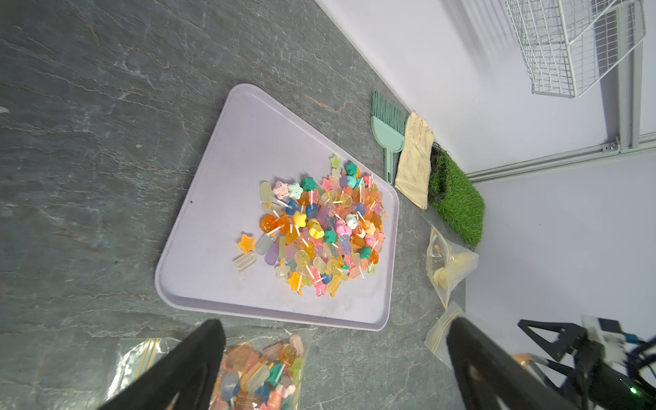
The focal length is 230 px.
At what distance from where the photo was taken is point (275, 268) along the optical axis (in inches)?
12.20

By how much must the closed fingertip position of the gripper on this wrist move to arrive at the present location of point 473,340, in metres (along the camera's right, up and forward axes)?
(0.050, 0.005, -0.015)

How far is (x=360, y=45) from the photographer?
0.52 m

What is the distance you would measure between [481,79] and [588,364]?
548 mm

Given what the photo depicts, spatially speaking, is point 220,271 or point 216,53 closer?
point 220,271

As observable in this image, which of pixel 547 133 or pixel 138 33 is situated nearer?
pixel 138 33

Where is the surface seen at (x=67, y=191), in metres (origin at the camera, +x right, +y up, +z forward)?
(-0.227, 0.008, 0.199)

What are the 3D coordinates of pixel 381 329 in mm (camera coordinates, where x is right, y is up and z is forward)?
(91, -214, 413)

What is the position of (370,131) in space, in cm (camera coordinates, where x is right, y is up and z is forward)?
(8.6, 14.3, 49.7)

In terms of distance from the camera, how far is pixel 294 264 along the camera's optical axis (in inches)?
12.69

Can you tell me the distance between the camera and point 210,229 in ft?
0.87

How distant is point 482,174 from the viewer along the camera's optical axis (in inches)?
33.27

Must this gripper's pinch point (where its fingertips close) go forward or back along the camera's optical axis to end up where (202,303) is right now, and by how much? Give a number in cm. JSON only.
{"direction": "forward", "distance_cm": 15.6}

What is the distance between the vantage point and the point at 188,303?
243mm

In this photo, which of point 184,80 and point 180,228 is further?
point 184,80

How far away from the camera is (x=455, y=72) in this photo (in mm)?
553

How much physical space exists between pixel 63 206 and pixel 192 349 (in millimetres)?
222

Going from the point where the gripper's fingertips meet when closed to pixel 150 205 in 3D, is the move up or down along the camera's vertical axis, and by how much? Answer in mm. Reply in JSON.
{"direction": "up", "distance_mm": 47}

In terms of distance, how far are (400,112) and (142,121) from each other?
514 millimetres

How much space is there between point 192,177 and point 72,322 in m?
0.15

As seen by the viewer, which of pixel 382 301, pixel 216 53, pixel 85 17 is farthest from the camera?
pixel 382 301

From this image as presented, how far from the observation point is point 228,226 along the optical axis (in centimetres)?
27.8

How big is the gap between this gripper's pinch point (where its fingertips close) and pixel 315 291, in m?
0.27

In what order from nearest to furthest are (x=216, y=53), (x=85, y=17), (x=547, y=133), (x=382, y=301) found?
(x=85, y=17), (x=216, y=53), (x=382, y=301), (x=547, y=133)

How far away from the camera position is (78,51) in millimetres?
214

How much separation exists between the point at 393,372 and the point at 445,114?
0.62m

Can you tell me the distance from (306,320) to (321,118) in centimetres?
30.8
